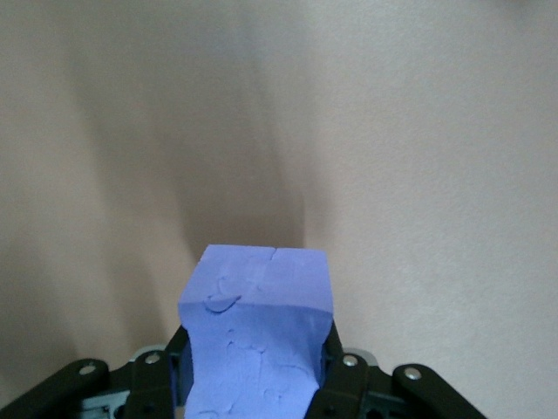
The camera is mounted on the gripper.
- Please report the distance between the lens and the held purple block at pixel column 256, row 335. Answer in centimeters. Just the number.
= 12.5
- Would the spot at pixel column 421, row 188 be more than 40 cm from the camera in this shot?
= no
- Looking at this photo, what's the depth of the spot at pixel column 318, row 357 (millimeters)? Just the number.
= 125
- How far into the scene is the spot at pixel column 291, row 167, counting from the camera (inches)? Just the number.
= 8.1
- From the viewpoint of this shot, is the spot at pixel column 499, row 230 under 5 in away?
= no
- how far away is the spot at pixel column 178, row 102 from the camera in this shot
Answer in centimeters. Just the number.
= 20.7
